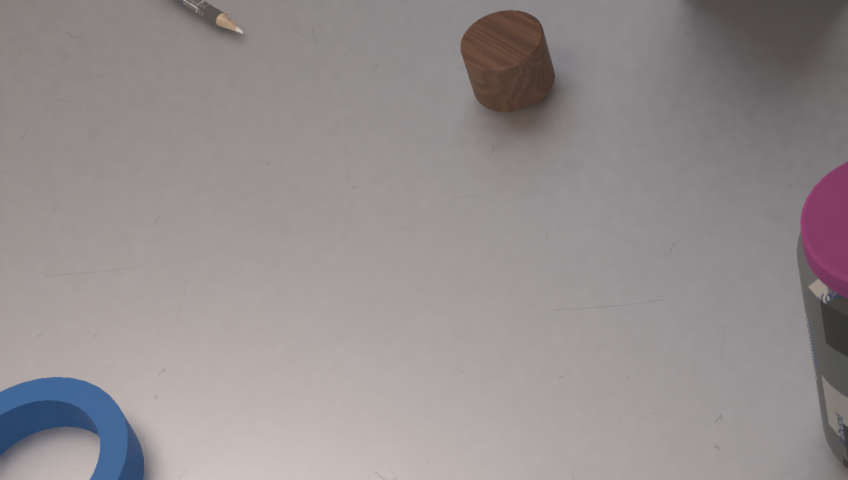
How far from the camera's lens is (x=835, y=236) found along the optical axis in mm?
797

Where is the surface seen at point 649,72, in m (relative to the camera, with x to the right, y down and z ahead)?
(0.125, -0.093, 1.092)

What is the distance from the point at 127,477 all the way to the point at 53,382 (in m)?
0.075

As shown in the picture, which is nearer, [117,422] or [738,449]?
[738,449]

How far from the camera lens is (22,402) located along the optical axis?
101.4 centimetres

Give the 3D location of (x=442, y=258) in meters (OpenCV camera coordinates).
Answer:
(0.010, 0.010, 1.041)

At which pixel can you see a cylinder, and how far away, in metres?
[507, 60], 1.075 metres

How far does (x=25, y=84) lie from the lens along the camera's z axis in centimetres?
121.3

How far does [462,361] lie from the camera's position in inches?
39.11

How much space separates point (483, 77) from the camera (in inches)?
42.57

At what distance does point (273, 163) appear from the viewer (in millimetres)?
1117

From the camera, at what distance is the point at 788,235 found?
0.995m

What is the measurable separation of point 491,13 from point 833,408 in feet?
1.121

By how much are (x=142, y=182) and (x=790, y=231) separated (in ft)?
1.225

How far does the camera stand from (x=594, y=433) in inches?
37.25

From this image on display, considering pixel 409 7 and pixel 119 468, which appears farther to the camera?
pixel 409 7

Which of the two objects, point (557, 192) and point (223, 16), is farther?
point (223, 16)

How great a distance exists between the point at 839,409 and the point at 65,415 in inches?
15.74
